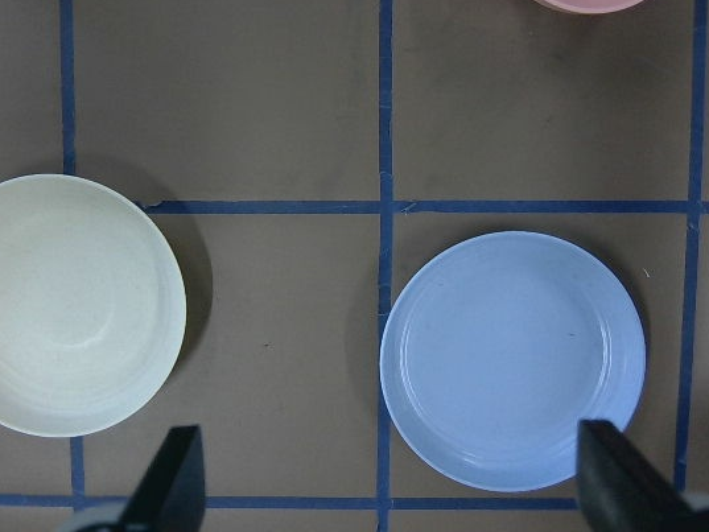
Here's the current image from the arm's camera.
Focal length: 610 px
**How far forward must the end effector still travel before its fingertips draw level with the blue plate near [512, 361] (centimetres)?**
approximately 31.8 cm

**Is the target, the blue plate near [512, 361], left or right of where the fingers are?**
right

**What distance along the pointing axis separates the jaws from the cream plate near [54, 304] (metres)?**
approximately 0.316 m

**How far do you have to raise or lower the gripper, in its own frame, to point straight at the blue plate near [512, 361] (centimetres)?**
down by 9.3 cm

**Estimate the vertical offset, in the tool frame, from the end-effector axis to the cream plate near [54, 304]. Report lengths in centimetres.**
down by 4.7 cm

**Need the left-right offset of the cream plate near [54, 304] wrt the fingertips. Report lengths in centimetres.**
left by 23.6 cm

